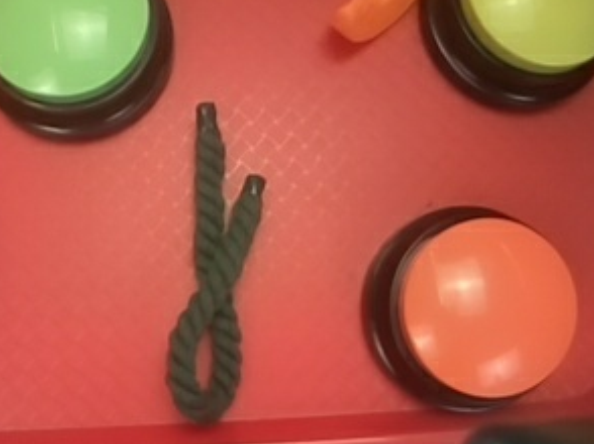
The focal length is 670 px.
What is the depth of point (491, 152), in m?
0.30
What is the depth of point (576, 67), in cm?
28.0
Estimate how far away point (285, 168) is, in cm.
29.6
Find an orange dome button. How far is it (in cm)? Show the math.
Position in the image: (489, 291)
Edge pixels: (425, 244), (552, 371)
Apparent span = √((552 − 425)² + (371 − 244)²) = 180 px
Actual span ≈ 7.1 cm
Depth = focal length × actual span ÷ apparent span = 670 × 7.1 ÷ 180 = 26.4 cm
